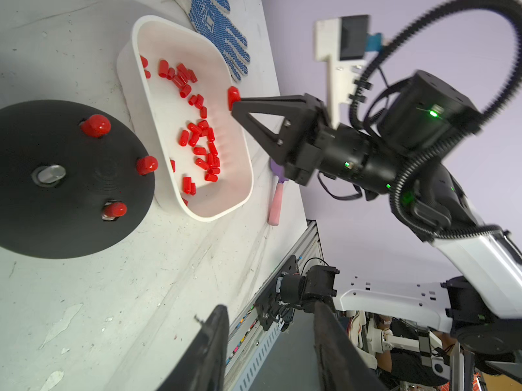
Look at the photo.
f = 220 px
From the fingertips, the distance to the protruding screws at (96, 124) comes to 162 mm.
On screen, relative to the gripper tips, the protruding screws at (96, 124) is higher.
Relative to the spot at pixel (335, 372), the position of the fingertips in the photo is higher.
